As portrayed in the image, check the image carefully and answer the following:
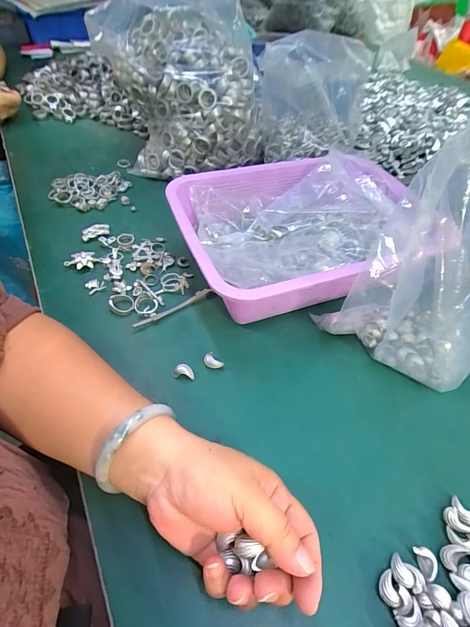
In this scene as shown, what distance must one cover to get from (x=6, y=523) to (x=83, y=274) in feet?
0.96

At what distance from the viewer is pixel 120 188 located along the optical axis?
0.54 m

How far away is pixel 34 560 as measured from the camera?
18.5 centimetres

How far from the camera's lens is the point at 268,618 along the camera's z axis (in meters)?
0.23

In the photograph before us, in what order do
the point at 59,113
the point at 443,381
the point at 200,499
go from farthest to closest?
the point at 59,113 > the point at 443,381 > the point at 200,499

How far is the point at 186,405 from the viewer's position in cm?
32.3

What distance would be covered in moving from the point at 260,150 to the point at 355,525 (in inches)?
21.10

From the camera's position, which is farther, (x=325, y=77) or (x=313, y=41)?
(x=325, y=77)

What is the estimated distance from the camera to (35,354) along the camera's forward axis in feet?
0.87

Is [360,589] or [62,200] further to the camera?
[62,200]

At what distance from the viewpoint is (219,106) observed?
471 millimetres

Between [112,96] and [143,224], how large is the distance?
0.40 m

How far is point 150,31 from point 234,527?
56.3 centimetres

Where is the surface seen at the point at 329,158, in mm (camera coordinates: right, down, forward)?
(132, -217, 478)

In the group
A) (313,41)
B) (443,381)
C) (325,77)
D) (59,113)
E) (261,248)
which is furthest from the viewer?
(59,113)

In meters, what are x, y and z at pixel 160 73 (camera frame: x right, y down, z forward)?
(-0.100, -0.320, 0.455)

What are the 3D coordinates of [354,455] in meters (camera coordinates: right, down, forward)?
(0.105, 0.124, 0.299)

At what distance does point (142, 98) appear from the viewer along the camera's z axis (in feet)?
1.60

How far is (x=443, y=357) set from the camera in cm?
33.7

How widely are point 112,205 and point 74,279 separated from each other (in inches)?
6.15

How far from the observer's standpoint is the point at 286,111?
550mm

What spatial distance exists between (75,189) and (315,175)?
359 mm
